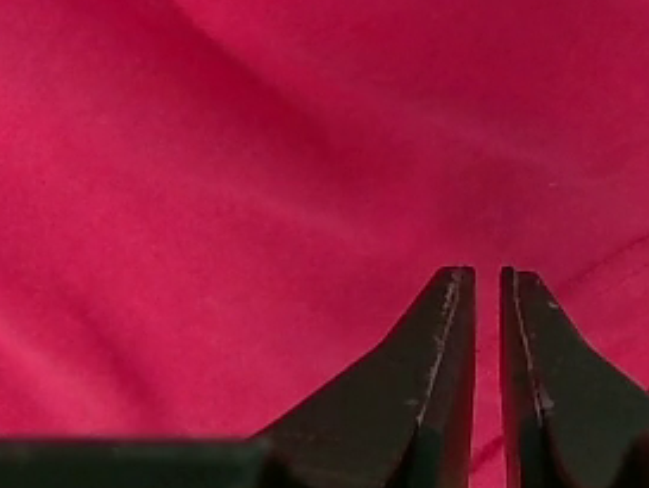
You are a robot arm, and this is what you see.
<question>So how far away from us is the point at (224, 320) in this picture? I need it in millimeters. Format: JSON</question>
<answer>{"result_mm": 193}</answer>
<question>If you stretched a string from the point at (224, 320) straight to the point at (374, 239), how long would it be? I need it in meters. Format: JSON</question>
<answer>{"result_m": 0.034}</answer>
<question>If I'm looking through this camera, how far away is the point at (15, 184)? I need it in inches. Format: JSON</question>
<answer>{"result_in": 6.5}</answer>
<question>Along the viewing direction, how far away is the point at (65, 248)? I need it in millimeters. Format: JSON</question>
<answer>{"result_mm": 176}</answer>
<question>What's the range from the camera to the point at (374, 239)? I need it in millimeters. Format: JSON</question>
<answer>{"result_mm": 186}</answer>
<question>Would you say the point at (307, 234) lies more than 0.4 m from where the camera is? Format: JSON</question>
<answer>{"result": false}</answer>
